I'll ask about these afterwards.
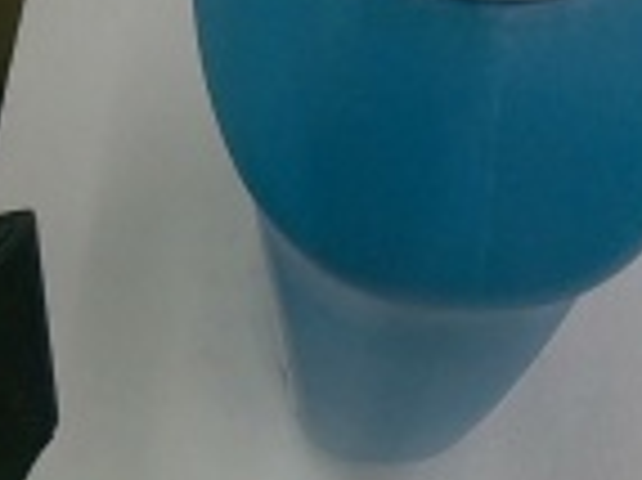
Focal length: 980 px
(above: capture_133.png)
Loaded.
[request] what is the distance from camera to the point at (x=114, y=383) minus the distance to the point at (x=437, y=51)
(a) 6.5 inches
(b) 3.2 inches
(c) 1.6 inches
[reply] a
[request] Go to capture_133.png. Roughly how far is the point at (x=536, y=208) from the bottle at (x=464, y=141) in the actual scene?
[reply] 0.4 inches
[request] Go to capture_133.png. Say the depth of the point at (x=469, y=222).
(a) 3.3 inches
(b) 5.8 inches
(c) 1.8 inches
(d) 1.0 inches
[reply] a
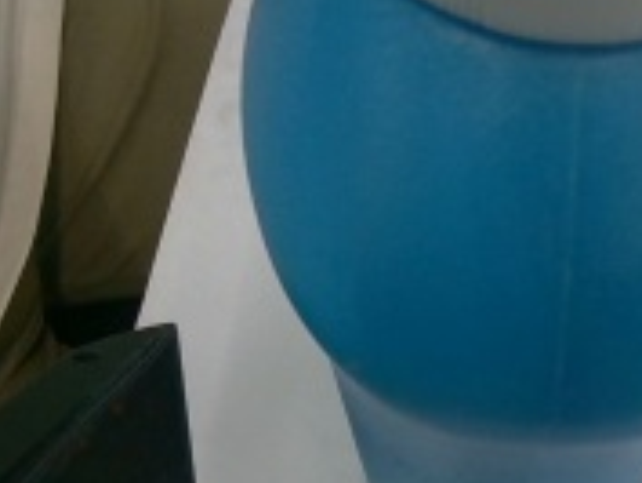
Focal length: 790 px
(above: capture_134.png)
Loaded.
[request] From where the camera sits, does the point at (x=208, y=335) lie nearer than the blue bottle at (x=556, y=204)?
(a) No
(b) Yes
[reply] a
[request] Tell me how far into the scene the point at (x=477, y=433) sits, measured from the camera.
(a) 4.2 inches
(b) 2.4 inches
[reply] b
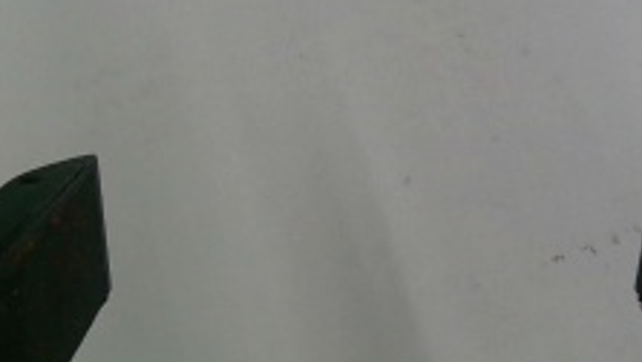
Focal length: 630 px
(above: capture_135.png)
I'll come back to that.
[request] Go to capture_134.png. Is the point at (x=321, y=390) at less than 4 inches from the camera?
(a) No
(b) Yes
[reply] a
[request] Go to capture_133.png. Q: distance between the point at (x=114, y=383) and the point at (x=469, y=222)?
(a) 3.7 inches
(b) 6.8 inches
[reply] b
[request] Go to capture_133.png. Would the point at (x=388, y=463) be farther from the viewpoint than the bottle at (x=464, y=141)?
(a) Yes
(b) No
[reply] a
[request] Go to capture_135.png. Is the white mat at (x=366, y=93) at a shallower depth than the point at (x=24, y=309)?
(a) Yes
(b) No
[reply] b
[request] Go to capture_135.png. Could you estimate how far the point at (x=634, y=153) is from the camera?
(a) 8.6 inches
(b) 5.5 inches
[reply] a
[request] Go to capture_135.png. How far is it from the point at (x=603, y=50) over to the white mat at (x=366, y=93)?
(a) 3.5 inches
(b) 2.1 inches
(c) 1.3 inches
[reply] a
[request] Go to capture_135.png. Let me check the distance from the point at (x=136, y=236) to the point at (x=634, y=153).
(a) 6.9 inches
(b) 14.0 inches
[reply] a
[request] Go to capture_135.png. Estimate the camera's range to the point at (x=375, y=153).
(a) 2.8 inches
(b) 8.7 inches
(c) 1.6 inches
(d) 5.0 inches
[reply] b
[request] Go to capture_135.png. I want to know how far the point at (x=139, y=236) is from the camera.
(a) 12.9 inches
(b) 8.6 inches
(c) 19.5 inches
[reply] b
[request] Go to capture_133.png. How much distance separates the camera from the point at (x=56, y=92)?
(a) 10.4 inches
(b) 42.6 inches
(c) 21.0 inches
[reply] a
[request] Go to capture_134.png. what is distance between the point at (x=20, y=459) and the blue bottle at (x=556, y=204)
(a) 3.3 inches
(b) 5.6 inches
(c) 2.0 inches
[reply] c
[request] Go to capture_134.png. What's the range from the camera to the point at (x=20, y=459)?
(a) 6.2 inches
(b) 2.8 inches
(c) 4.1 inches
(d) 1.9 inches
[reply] b
